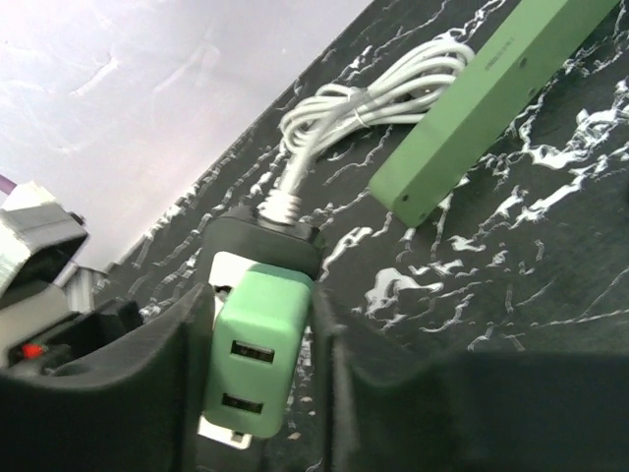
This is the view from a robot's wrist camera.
Depth of the surface at (327, 258) from the viewer, in meters?
0.359
The surface at (178, 328) and the surface at (619, 73): which one is nearer to the camera?
surface at (178, 328)
From the camera, how far is the surface at (90, 251), in meters?
0.564
Guess how far the surface at (569, 233) is from the lens. Give it in meters.
0.267
Say the depth of the surface at (480, 158). Give it in meters.
0.314
Checking: how far is the surface at (125, 119) from my camera right now, in meters?
0.453
If you stretched a string from the surface at (619, 73) straight to the surface at (90, 251), how long would it be, in meters?
0.588
